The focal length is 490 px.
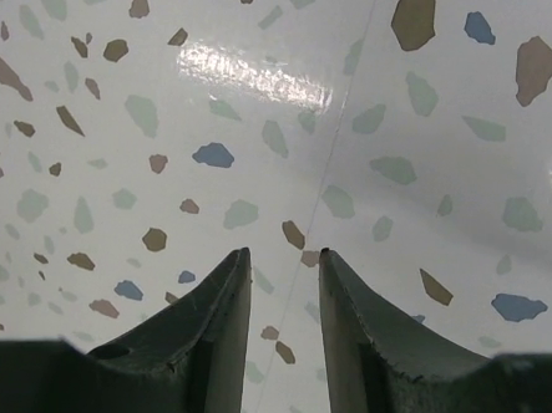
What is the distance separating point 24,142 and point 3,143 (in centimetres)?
1.6

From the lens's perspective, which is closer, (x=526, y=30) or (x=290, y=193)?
(x=526, y=30)

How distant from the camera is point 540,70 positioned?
5.88 inches

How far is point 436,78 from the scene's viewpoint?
16.2 cm

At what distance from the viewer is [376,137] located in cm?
17.9

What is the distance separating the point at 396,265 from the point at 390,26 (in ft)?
0.301

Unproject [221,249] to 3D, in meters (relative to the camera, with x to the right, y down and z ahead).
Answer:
(-0.025, 0.020, 0.230)

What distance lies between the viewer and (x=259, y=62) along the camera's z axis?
0.606 feet

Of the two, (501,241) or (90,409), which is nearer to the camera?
(90,409)

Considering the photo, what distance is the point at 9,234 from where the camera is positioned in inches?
11.36

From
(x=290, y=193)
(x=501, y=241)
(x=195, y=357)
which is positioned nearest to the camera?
(x=195, y=357)

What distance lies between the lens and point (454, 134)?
6.60 inches

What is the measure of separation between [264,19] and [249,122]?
0.040m

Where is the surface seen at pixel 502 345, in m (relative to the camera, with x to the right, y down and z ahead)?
(0.090, 0.055, 0.193)

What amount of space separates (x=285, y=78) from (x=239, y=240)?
77mm

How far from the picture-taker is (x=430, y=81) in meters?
0.164

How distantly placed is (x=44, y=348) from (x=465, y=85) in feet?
0.513

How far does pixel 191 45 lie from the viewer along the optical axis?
19.3 centimetres

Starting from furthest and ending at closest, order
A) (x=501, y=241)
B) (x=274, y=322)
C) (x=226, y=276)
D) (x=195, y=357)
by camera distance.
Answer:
(x=274, y=322)
(x=501, y=241)
(x=226, y=276)
(x=195, y=357)

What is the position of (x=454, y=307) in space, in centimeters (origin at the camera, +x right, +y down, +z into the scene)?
(7.1, 4.1, 19.5)

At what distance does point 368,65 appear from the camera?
6.67 inches

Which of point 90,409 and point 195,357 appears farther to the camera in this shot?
point 195,357

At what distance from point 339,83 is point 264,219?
6.8 centimetres
